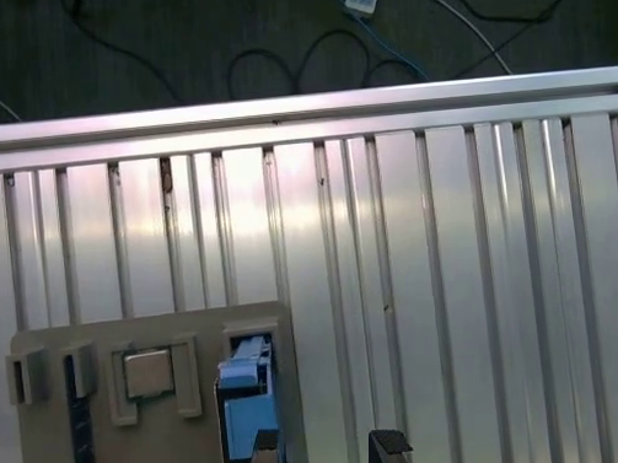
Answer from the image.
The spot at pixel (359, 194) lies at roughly 15.2 inches from the camera.
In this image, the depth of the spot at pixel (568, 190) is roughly 15.6 inches.
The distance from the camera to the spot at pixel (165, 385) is 13.6 inches.
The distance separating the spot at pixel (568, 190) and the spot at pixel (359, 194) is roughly 6.6 inches.
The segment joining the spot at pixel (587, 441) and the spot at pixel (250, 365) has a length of 12.4 inches.
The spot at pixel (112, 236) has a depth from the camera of 14.5 inches.
